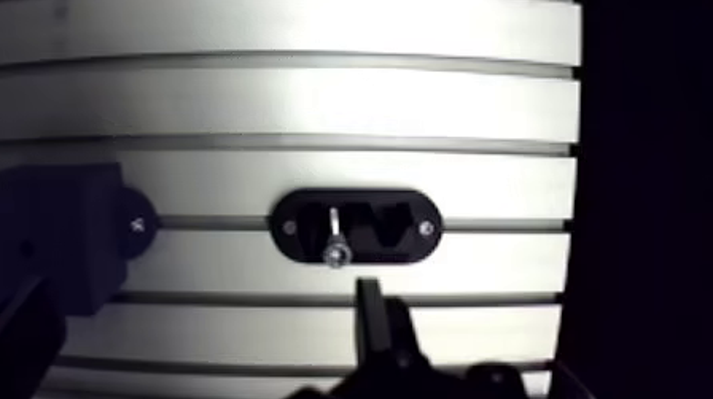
Of the pair the surface at (x=707, y=382) and the surface at (x=519, y=27), the one farther out is the surface at (x=707, y=382).
Looking through the camera, the surface at (x=419, y=290) is about 15.1 inches away.
The depth of the surface at (x=492, y=126) is 14.6 inches.
